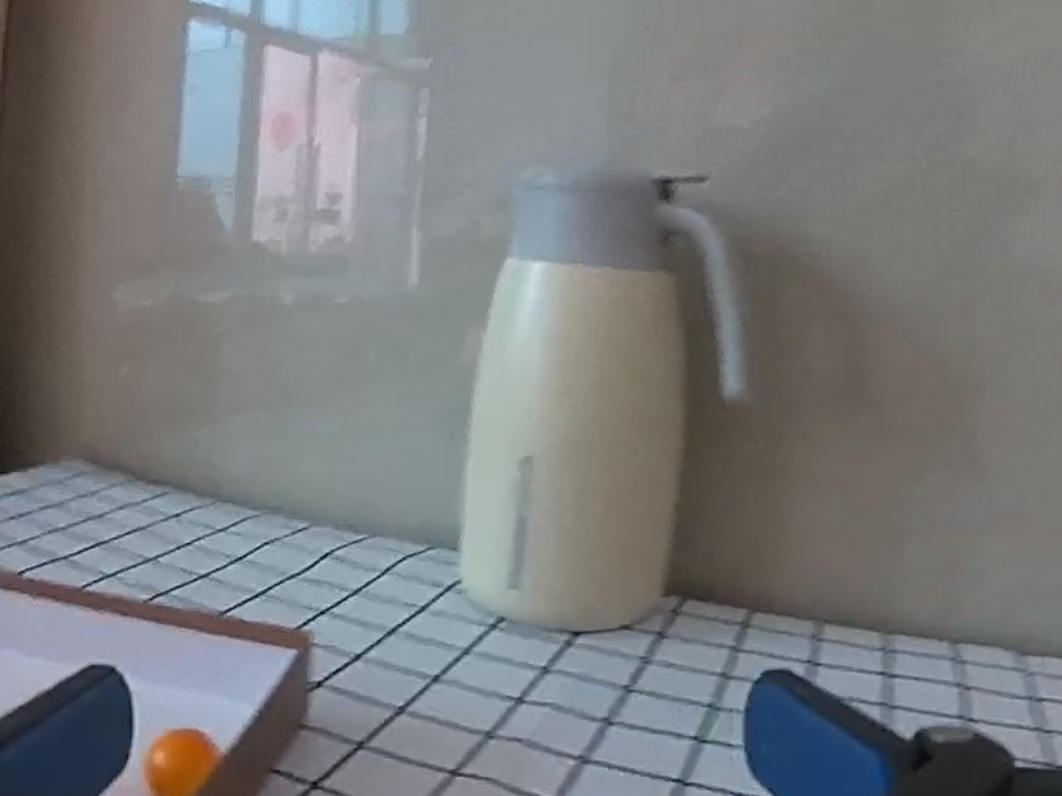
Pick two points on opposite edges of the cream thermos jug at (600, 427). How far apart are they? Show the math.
Real size ≈ 26.6 cm
Edge pixels: (561, 627), (651, 177)
Size in pixels = √((651 - 561)² + (627 - 177)²) = 459 px
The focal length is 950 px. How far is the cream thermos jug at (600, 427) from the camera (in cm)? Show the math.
Depth = focal length × real size / size in pixels = 950 × 26.6 / 459 = 55.1 cm
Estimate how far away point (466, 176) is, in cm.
65.6
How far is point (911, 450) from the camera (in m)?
0.556
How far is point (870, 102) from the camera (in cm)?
53.1
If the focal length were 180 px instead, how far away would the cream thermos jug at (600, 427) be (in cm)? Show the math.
Depth = focal length × real size / size in pixels = 180 × 26.6 / 459 = 10.4 cm
